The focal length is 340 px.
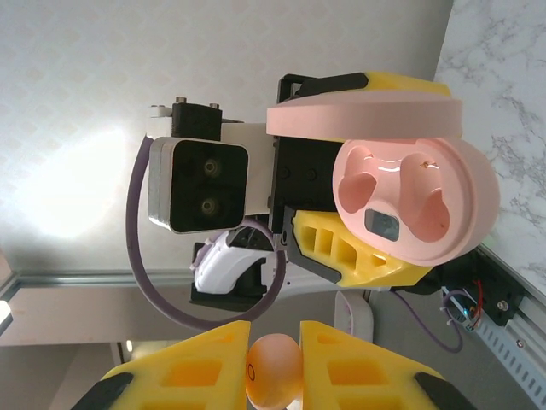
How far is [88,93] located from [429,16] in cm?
67.8

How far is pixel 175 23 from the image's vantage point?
0.605m

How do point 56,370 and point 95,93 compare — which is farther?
point 56,370

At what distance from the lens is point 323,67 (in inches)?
26.41

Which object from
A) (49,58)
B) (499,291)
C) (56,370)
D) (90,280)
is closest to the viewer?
(499,291)

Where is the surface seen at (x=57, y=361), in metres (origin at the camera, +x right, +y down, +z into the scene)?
(-1.607, 1.149, 2.488)

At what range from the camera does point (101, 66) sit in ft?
2.039

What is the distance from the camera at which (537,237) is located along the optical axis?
42.1cm

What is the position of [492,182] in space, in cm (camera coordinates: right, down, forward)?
(5.7, -0.7, 8.6)

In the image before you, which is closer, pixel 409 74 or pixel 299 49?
pixel 299 49

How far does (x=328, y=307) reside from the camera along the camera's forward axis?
1.070 metres

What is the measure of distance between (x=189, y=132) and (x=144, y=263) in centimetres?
78.1

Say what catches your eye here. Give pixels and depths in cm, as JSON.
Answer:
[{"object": "pink earbud", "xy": [273, 371], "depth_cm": 7.9}]

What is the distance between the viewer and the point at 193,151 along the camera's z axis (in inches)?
5.70

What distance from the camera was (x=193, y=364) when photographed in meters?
0.071

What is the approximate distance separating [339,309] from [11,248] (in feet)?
2.866

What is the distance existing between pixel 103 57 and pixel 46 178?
28.8cm

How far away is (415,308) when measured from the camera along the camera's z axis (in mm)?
713
